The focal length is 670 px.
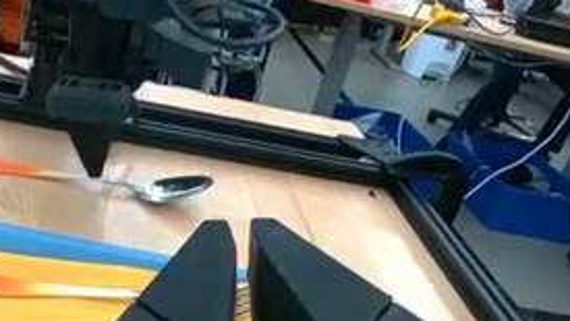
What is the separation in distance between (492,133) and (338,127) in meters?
2.52

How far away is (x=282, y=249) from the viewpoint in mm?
94

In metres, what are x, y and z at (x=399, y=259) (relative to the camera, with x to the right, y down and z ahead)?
(0.097, 0.087, 0.620)

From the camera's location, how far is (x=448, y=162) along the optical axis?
0.75 metres

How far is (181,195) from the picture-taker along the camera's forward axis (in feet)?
1.91

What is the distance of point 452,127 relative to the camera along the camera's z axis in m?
3.27

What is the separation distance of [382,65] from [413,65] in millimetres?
210

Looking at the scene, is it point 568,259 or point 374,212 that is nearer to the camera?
point 374,212

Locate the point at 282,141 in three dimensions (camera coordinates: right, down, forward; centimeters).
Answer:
(-0.5, -2.1, 75.7)

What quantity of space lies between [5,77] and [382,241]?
1.345 feet

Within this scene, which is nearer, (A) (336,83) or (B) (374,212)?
(B) (374,212)

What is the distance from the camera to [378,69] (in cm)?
420.0

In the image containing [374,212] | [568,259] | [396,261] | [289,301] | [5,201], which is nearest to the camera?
[289,301]

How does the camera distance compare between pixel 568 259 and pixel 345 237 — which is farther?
pixel 568 259

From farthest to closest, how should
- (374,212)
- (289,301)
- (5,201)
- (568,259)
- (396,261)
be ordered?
(568,259), (374,212), (396,261), (5,201), (289,301)

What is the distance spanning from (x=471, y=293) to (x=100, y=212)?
0.31 meters

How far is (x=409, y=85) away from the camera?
4.04m

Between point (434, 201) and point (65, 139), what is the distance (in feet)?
1.29

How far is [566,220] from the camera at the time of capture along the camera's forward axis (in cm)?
291.4

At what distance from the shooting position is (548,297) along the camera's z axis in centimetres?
253.0

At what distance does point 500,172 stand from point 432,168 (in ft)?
7.50

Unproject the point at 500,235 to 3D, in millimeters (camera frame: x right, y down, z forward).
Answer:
(841, 295, 2875)

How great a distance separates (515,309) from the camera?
22.35 inches
